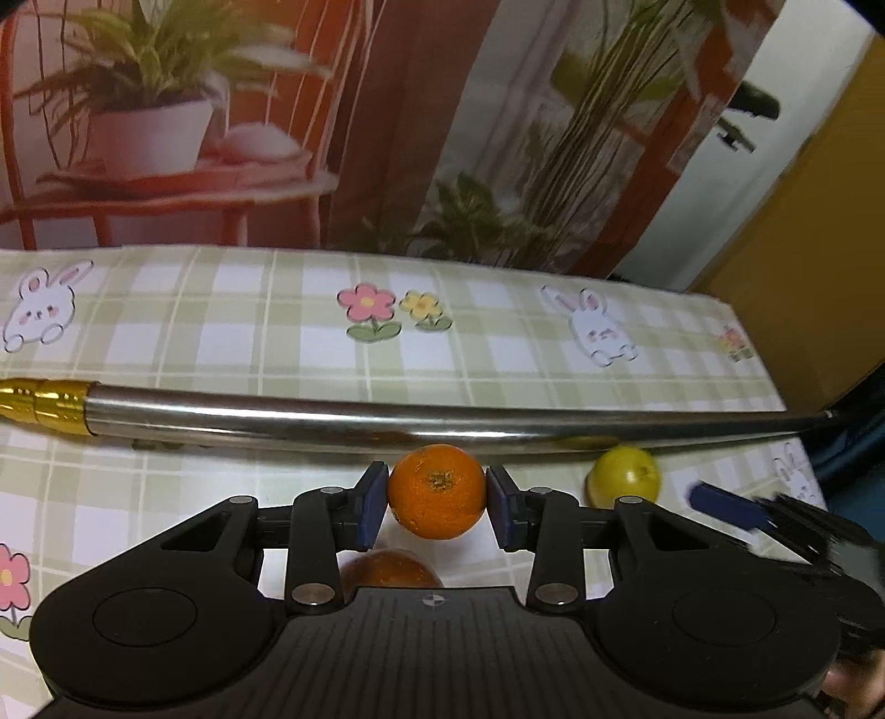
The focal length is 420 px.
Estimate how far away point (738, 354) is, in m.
0.42
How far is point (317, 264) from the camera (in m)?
0.30
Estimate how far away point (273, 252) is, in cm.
29.9
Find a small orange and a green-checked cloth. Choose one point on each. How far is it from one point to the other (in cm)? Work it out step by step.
Small orange: at (437, 485), depth: about 13.6 cm
Green-checked cloth: at (176, 318), depth: about 23.5 cm
Difference in the image plane: about 18.7 cm
Depth difference = 23.5 - 13.6 = 9.9 cm
Total distance = sqrt(difference in the image plane^2 + depth difference^2) = sqrt(18.7^2 + 9.9^2) = 21.2 cm
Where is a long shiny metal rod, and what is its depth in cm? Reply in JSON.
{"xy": [192, 418], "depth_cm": 18.1}
